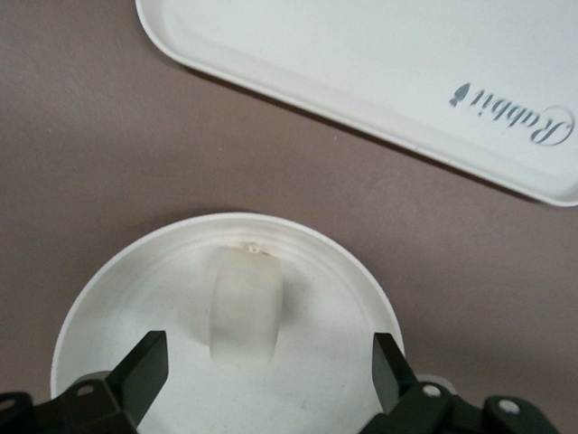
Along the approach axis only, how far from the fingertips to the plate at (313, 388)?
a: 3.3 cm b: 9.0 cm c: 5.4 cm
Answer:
c
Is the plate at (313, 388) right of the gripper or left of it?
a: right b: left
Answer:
a
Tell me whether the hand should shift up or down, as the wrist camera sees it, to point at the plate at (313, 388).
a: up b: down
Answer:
b
